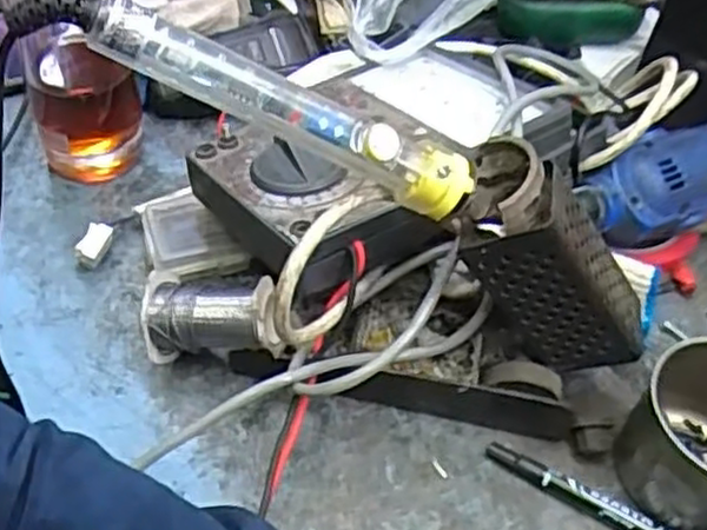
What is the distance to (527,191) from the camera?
309 mm

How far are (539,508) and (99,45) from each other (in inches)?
10.77

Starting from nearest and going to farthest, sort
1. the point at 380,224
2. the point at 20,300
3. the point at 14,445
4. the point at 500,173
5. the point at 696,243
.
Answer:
the point at 14,445 < the point at 500,173 < the point at 380,224 < the point at 20,300 < the point at 696,243

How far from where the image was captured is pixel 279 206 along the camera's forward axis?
0.39m

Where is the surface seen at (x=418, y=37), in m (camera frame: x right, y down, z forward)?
(0.035, -0.125, 0.462)

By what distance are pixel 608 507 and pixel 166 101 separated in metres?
0.33

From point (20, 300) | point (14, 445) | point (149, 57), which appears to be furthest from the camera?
point (20, 300)

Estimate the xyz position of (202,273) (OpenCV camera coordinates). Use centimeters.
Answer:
(-8.0, 0.4, 43.9)

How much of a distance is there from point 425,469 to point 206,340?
0.12 meters

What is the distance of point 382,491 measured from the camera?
1.274ft

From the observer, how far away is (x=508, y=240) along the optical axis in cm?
32.4

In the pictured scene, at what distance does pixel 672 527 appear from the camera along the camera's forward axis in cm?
38.3

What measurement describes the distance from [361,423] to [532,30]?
0.28 metres

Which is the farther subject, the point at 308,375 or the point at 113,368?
the point at 113,368

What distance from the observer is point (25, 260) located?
17.51 inches

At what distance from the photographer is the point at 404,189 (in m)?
0.32

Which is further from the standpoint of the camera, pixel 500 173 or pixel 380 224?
pixel 380 224

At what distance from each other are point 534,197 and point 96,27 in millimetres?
165

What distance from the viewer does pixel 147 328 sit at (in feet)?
1.29

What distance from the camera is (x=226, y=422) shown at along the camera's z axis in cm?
39.8

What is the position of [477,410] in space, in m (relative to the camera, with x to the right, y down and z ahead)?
(0.057, 0.068, 0.406)

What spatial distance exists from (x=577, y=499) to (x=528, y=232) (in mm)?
140

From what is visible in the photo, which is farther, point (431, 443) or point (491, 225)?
point (431, 443)
